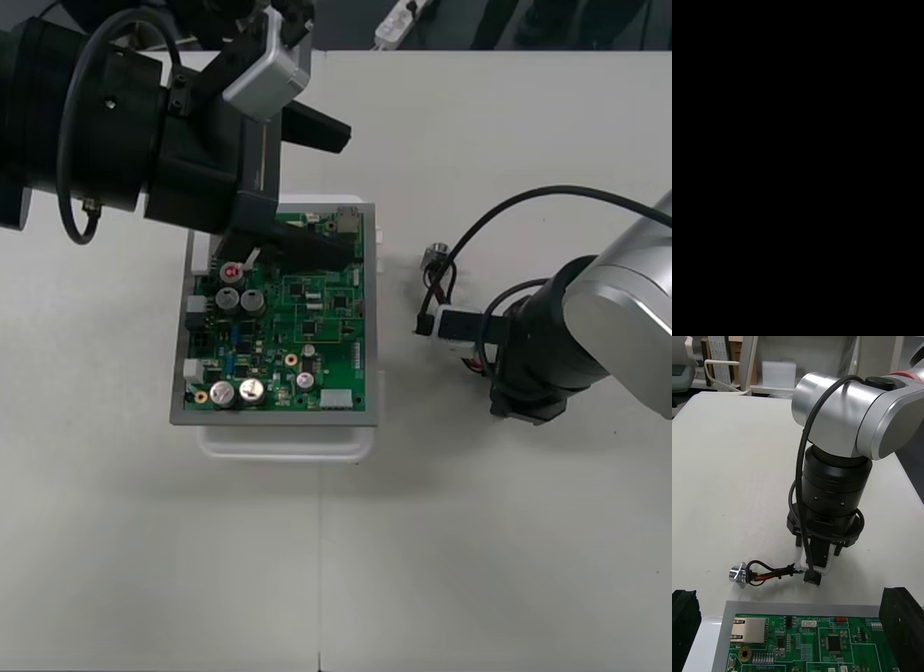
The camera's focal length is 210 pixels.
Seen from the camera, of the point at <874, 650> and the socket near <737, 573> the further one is the socket near <737, 573>.
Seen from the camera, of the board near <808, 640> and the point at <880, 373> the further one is the point at <880, 373>.
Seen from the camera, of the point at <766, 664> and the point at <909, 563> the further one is the point at <909, 563>.
